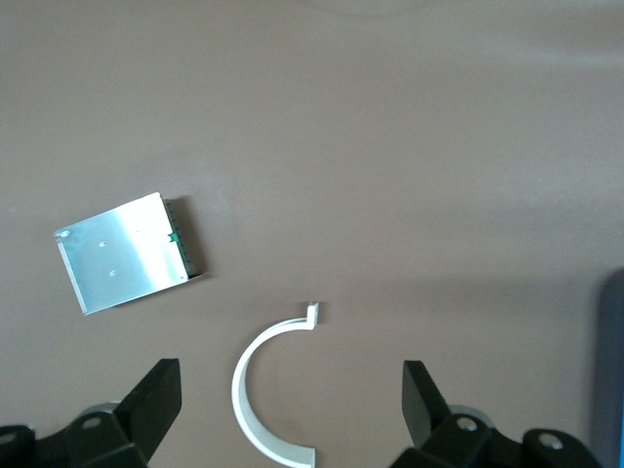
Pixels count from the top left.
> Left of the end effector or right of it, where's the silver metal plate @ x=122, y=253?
left
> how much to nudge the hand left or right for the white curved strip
left: 0.047 m
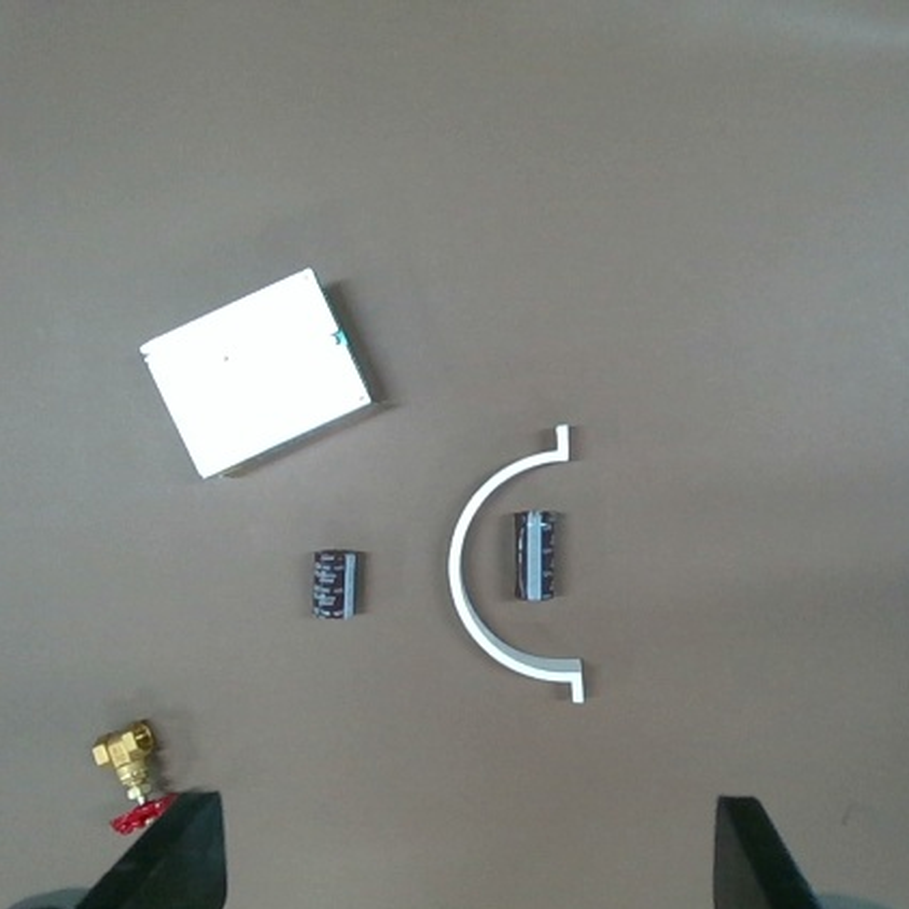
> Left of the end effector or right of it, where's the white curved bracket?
right
